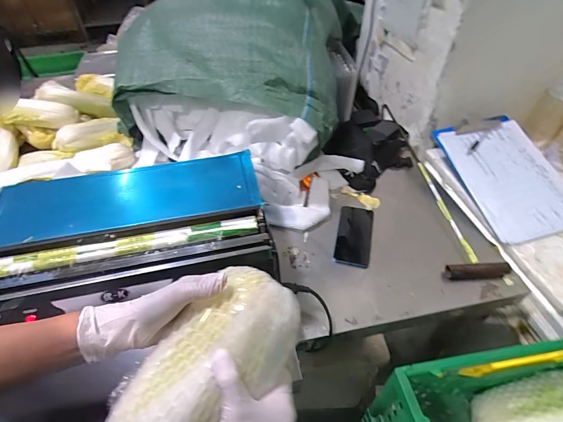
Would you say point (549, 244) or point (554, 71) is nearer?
point (549, 244)

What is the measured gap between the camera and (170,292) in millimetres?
334

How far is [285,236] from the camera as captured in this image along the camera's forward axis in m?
0.733

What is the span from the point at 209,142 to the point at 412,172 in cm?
54.6

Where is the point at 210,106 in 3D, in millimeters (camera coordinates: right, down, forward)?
(-176, -260, 813)

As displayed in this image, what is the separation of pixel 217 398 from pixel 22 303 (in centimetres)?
36.3

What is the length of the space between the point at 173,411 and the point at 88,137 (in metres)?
0.823

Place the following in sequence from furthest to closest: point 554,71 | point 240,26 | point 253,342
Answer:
point 554,71, point 240,26, point 253,342

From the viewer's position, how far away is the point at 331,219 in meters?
0.754

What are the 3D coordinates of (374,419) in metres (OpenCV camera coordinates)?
(0.148, 0.334, 0.532)

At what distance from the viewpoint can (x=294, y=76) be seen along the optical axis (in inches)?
28.65

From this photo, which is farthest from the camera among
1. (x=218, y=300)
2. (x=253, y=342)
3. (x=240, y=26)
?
(x=240, y=26)

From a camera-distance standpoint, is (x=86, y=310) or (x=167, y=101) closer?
(x=86, y=310)

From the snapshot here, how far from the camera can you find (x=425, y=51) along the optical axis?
33.21 inches

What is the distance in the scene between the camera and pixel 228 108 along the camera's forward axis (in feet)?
2.630

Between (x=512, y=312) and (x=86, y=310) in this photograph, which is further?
(x=512, y=312)

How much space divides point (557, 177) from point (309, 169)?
0.568 metres

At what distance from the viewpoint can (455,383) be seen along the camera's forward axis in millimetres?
526

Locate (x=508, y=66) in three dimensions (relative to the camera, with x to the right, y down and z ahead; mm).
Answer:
(540, -345, 805)

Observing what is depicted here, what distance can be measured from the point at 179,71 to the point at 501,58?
2.465 feet

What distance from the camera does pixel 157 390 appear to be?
29.9 cm

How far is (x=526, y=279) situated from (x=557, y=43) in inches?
21.57

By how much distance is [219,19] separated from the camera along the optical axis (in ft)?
2.504
